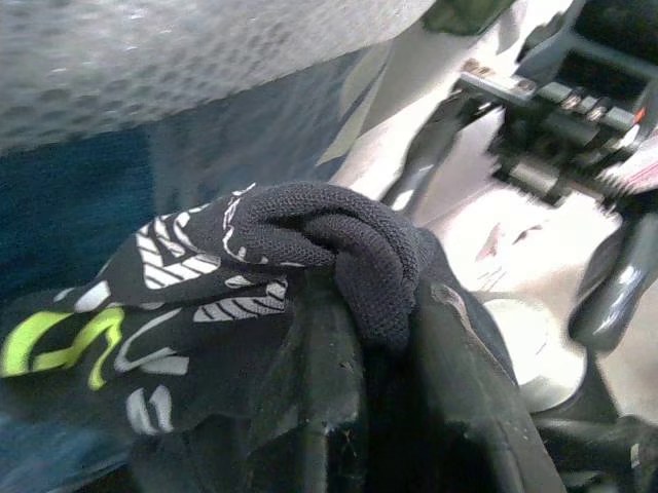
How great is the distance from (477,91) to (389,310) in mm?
135

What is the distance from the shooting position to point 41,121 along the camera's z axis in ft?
0.384

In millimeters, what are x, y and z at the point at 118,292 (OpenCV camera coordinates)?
(-70, 15, 137)

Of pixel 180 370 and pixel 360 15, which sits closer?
pixel 180 370

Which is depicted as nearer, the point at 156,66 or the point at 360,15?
the point at 156,66

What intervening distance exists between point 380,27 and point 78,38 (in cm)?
15.3

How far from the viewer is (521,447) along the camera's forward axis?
5.4cm

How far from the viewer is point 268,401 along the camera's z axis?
6.2 centimetres

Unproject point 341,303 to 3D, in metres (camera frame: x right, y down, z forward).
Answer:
(0.002, 0.010, 0.071)

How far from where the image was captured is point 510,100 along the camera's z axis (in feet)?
0.529

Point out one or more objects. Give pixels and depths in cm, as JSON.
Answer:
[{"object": "black sock", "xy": [206, 277], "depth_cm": 10.9}]

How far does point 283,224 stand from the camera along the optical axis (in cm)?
8.5

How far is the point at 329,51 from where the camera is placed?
207 millimetres

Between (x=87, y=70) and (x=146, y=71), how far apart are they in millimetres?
18

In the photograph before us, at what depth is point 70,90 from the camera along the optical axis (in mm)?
115

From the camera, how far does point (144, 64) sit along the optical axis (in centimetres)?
12.5

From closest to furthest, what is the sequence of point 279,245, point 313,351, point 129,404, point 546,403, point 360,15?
point 313,351 → point 279,245 → point 129,404 → point 360,15 → point 546,403

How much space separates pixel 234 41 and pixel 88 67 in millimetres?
53
